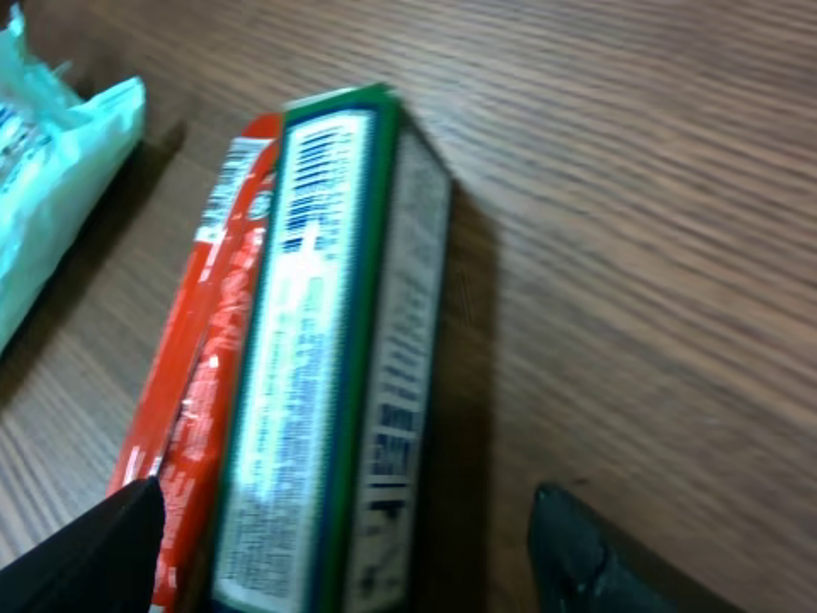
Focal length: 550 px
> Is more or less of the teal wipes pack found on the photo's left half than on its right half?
more
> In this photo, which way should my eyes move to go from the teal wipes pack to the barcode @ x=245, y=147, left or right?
right
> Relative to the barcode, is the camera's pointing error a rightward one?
yes
